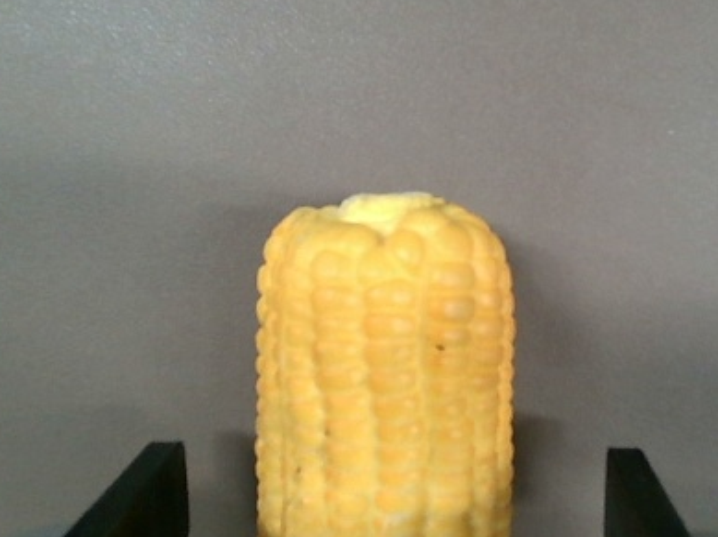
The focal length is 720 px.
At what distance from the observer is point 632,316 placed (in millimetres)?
158

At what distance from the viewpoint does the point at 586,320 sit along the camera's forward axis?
0.523 feet

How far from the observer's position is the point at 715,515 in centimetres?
16.2

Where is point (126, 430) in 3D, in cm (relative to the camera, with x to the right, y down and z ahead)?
(-5.3, 3.7, 17.7)

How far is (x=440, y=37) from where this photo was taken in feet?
0.510

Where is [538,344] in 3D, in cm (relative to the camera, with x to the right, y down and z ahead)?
(4.1, 1.7, 16.2)

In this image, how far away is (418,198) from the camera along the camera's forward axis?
0.452ft

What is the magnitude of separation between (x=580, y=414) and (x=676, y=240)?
4.5cm

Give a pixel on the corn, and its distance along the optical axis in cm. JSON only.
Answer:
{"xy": [386, 414], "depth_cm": 12.5}

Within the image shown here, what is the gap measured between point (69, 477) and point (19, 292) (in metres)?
0.045

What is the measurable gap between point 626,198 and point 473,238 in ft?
0.156

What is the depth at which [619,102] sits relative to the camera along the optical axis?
0.499ft

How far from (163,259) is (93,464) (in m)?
0.051

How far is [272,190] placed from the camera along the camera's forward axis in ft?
0.541

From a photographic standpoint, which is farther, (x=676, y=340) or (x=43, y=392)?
(x=43, y=392)

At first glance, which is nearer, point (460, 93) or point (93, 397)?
point (460, 93)

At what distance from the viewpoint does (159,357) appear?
173mm
